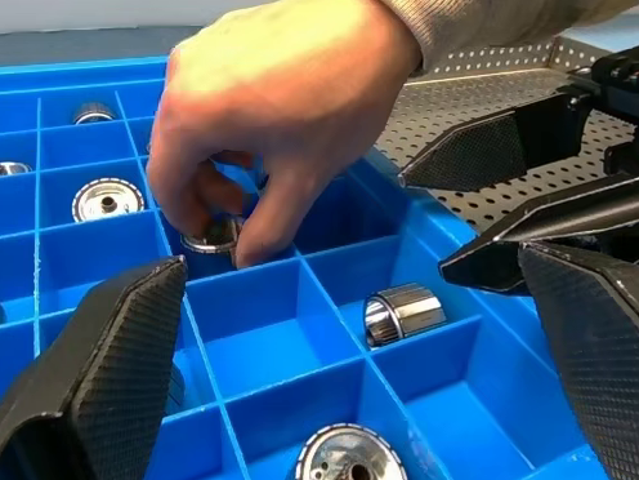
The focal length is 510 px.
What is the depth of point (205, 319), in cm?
21.4
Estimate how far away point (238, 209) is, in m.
0.24
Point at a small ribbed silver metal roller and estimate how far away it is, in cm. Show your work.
Location: (405, 310)
Opposite edges: (365, 323), (437, 299)
Span in the image = √((437 − 365)² + (323 − 299)²) = 76 px
Real span ≈ 3.1 cm
Depth = focal length × real span / span in the image = 510 × 3.1 / 76 = 20.8 cm
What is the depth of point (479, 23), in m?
0.20
